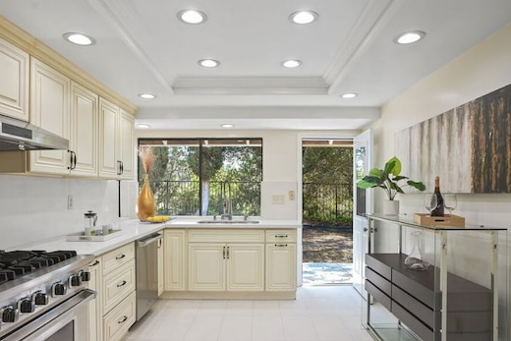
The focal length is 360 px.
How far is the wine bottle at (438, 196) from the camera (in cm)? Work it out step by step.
Endpoints: (438, 176), (435, 216)
Actual span ≈ 26.1 cm
Apparent span = √((438 - 435)² + (216 - 176)²) = 40 px
Depth = focal length × actual span / apparent span = 360 × 26.1 / 40 = 234.9 cm
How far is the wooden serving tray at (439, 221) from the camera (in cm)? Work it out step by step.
Endpoints: (413, 219), (465, 221)
Actual span ≈ 31.9 cm
Apparent span = √((465 - 413)² + (221 - 219)²) = 52 px
Depth = focal length × actual span / apparent span = 360 × 31.9 / 52 = 220.8 cm
